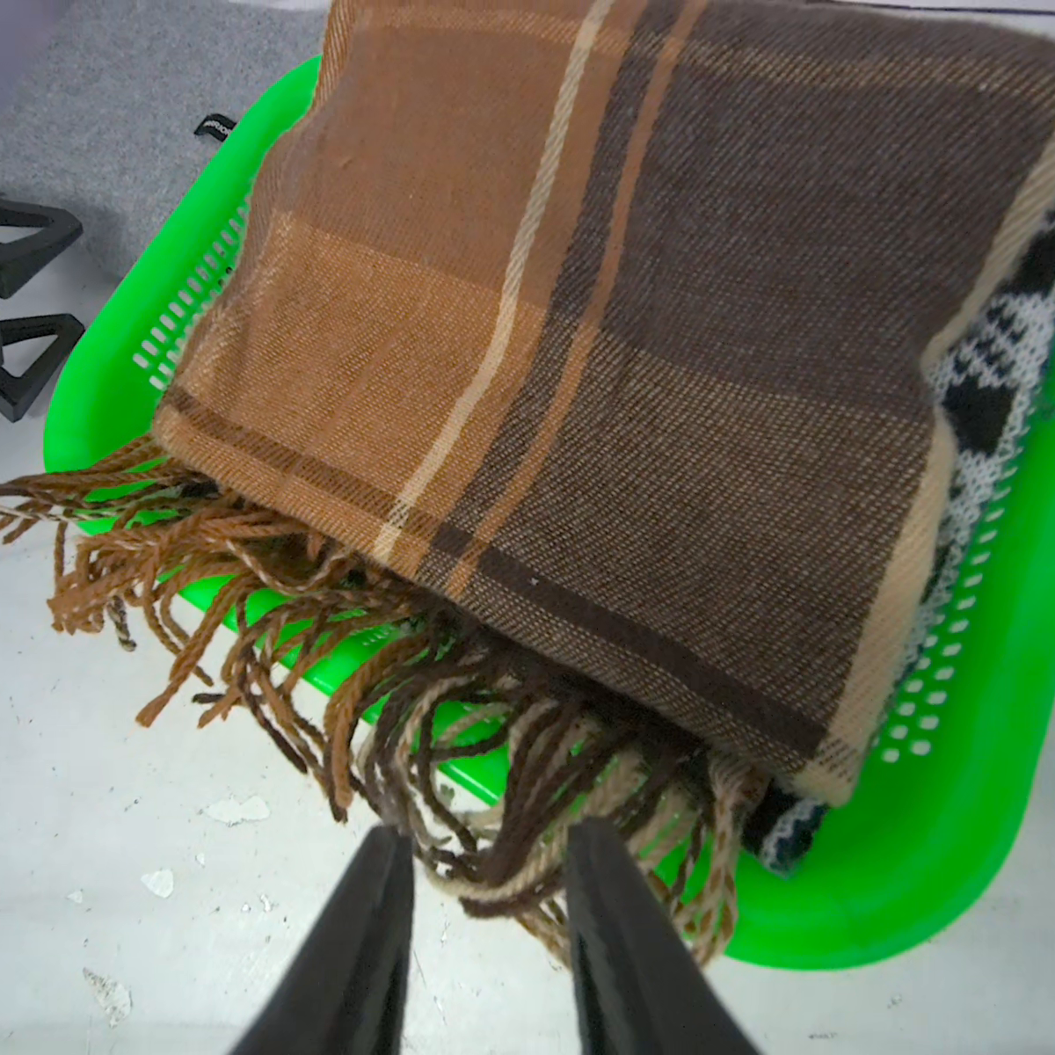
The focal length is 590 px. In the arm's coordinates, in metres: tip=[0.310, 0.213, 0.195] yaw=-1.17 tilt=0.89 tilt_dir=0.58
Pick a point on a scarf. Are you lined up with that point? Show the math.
Scarf: pixel (549, 423)
Going straight down, the gripper lands at: (542, 835)
Gap right in the picture ~ 0.006 m
Gap up in the picture ~ 0.120 m
Picture right, in the arm's axes = (cos(yaw), sin(yaw)) = (cos(-1.17), sin(-1.17)) = (0.390, -0.921)
Picture up, in the arm's axes = (-sin(yaw), cos(yaw)) = (0.921, 0.390)
Move = gap right * picture right + gap up * picture up = 0.006 * (0.390, -0.921) + 0.120 * (0.921, 0.390) = (0.113, 0.041) m
Target = tip + move = (0.310, 0.213) + (0.113, 0.041) = (0.423, 0.254) m
Distance to move = sqrt(0.113**2 + 0.041**2) = 0.120 m
Lined up (within 0.02 m)? 0.120 >= 0.02, so no
